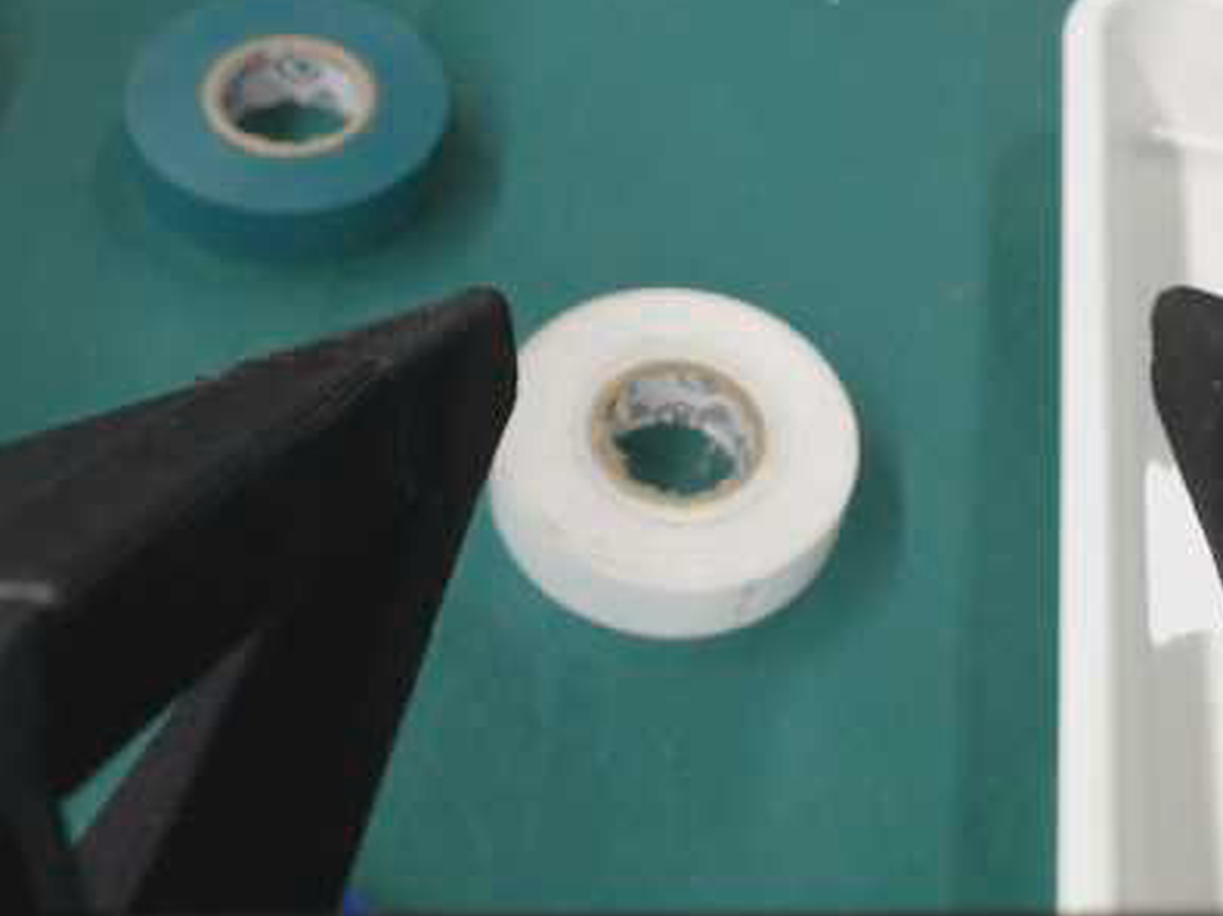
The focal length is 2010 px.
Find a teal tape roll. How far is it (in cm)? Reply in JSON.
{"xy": [286, 116], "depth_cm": 46.4}
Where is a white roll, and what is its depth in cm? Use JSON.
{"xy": [645, 558], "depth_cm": 38.8}
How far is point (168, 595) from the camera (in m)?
0.096
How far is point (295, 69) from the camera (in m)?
0.462
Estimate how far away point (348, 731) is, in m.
0.124
